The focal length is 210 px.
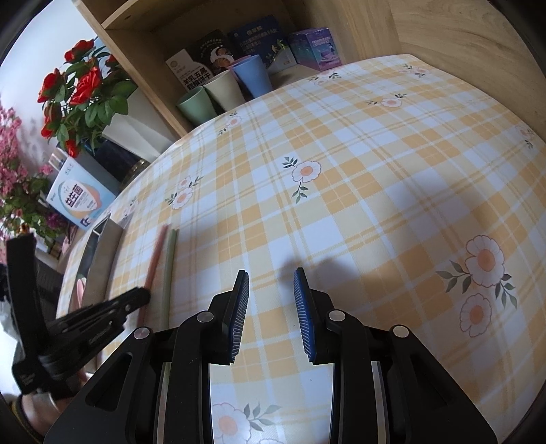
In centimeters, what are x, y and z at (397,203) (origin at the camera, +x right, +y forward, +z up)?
(9.7, 13.9, 1.8)

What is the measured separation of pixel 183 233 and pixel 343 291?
184mm

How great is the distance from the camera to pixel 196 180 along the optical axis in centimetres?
28.5

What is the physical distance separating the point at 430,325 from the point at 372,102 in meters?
0.265

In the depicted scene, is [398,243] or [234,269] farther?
[234,269]

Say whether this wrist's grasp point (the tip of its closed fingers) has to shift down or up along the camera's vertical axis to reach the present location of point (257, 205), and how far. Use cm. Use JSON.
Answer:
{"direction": "up", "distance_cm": 5.8}

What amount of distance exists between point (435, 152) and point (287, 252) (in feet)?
0.557

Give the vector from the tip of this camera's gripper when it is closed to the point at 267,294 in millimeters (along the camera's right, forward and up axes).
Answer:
(-2, 18, -12)

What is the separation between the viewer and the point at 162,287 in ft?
0.647

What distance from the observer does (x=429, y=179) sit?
5.31 inches

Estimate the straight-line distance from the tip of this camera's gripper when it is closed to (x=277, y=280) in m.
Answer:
0.022

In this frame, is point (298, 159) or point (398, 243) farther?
point (298, 159)

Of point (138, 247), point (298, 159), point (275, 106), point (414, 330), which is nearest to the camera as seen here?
point (414, 330)

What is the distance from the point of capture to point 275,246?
0.167 metres

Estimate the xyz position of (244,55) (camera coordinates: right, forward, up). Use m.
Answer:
(-0.073, 0.468, 0.508)

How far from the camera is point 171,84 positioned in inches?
15.16

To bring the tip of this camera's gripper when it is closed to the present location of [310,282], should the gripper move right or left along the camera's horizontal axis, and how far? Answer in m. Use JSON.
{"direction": "right", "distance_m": 0.027}

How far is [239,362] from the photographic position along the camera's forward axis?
4.93 inches

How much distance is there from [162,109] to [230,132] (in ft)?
0.528

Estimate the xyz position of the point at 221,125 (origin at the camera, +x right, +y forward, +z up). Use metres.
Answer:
(-0.088, 0.354, 0.188)

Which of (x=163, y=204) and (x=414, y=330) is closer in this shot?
(x=414, y=330)

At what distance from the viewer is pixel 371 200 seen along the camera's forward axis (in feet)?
0.495

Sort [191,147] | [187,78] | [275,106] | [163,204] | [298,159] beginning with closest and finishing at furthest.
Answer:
[298,159], [163,204], [275,106], [191,147], [187,78]

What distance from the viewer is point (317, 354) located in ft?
0.213

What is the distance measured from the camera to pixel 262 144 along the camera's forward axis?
0.860ft

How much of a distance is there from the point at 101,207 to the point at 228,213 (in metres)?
0.635
